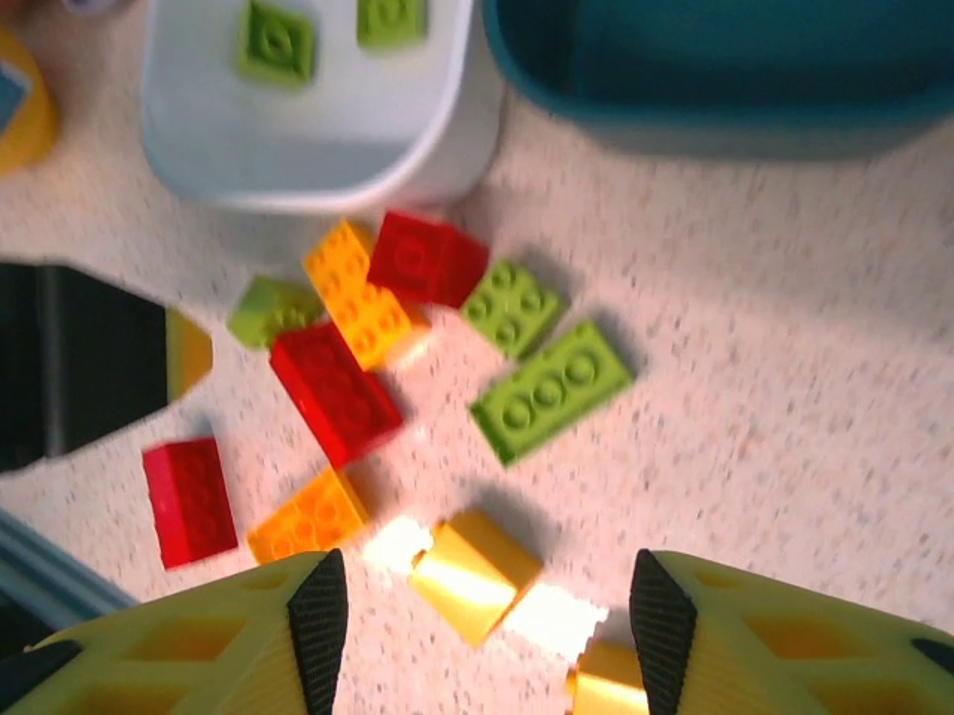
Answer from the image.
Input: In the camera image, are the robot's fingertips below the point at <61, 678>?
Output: No
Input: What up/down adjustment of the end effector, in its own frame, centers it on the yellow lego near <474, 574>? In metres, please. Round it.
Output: 0.10 metres down
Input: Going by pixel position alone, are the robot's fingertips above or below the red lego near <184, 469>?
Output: Below
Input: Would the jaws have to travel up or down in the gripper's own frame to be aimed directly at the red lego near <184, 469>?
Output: Down
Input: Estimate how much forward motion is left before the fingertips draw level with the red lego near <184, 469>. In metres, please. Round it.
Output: 0.18 metres
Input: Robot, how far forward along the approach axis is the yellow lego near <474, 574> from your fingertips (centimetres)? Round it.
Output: 10 centimetres
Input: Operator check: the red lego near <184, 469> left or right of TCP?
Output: Left
